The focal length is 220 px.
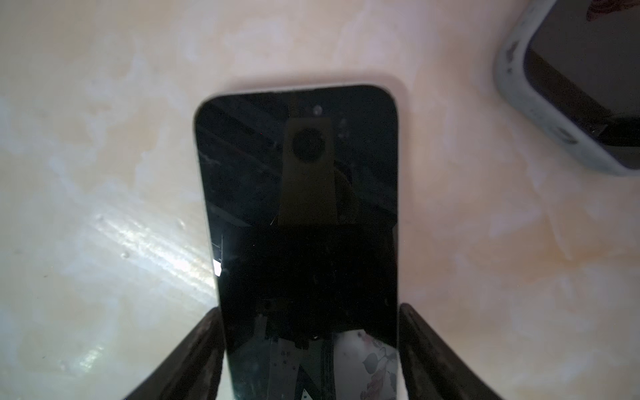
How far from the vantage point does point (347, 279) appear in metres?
0.09

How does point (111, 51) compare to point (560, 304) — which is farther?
point (560, 304)

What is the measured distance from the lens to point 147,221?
0.09m

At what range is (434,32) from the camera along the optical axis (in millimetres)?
84

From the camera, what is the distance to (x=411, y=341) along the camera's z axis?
8.1 cm

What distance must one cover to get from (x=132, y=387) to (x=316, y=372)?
0.277 feet

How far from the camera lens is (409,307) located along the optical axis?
0.09m

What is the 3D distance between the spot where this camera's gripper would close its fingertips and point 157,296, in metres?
0.06

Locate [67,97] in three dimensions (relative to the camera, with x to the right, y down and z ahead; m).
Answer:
(-0.088, -0.031, 0.081)

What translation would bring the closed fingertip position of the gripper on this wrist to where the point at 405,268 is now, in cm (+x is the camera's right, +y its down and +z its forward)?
(4.3, -1.8, 0.4)

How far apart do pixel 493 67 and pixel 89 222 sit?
0.17m

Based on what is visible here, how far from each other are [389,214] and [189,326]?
0.313 ft

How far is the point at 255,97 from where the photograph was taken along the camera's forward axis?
74 mm

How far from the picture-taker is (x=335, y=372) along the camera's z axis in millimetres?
91

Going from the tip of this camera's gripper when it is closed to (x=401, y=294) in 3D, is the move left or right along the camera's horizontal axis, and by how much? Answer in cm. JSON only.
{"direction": "right", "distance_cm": 4.2}

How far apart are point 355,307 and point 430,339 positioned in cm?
2.6

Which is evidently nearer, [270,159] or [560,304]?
[270,159]

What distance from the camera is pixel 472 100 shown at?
0.09 metres

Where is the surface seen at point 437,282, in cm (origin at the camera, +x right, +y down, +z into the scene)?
(5.7, 3.9, 10.0)

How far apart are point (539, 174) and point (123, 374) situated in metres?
0.20

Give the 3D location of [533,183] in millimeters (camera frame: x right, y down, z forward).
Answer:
(95, -2, 96)

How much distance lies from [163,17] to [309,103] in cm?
6.0

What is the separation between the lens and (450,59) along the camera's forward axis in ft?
0.28

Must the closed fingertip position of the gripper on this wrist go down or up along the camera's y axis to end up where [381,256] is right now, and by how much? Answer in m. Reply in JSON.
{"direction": "up", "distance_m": 0.027}

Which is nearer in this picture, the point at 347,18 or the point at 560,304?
the point at 347,18
